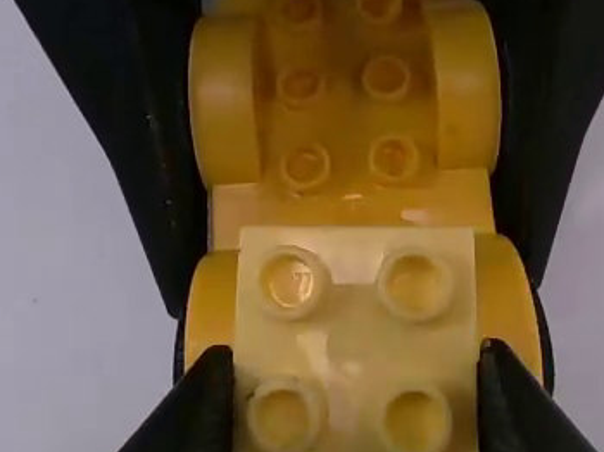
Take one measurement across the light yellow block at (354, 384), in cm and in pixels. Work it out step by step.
Actual size: about 3.0 cm
Edge pixels: (237, 384), (473, 384)
Apparent size = 473 - 237 = 236 px
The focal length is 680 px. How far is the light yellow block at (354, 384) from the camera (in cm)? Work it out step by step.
Distance = focal length * actual size / apparent size = 680 * 3.0 / 236 = 8.6 cm
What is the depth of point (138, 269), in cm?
14.2
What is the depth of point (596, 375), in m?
0.131
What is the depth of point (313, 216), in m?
0.118
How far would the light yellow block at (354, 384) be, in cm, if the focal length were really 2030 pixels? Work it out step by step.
Distance = focal length * actual size / apparent size = 2030 * 3.0 / 236 = 25.8 cm
